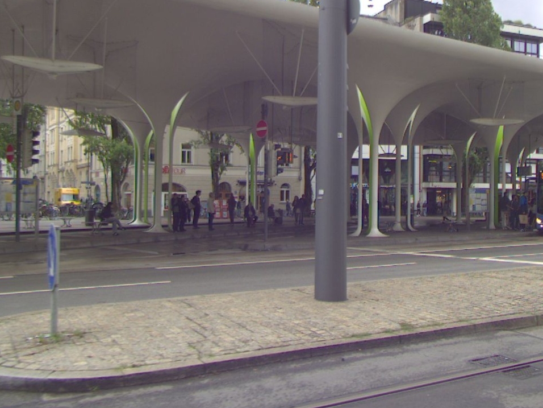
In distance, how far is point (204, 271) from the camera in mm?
10823

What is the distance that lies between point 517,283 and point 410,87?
62.6ft

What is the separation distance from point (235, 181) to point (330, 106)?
49.1m

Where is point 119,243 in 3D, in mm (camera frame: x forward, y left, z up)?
(18106, 4854, -1199)

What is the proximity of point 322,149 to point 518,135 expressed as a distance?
4431cm

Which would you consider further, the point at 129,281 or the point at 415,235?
the point at 415,235

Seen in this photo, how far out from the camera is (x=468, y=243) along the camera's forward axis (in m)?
18.1

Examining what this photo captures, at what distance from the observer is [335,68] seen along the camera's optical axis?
703 centimetres

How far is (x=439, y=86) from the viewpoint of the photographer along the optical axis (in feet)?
85.7

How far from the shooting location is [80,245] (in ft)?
59.0

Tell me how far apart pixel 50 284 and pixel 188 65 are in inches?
586

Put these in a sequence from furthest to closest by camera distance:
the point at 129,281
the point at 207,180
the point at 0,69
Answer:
the point at 207,180 > the point at 0,69 > the point at 129,281

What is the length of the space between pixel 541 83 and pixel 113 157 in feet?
110

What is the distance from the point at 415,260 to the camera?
1240 centimetres

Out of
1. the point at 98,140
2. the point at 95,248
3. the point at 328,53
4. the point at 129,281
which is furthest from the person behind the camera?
the point at 98,140

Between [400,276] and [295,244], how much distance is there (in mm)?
9693

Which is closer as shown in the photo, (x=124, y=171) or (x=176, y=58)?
(x=176, y=58)

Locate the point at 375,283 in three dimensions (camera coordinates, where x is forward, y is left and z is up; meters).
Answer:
(8.06, -1.50, -1.10)

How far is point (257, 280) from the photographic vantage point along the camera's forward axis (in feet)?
30.9

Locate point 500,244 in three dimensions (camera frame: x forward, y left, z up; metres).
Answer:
(16.98, -7.02, -1.20)

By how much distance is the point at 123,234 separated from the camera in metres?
20.0

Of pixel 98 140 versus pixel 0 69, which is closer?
pixel 0 69

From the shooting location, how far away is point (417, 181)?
6280cm
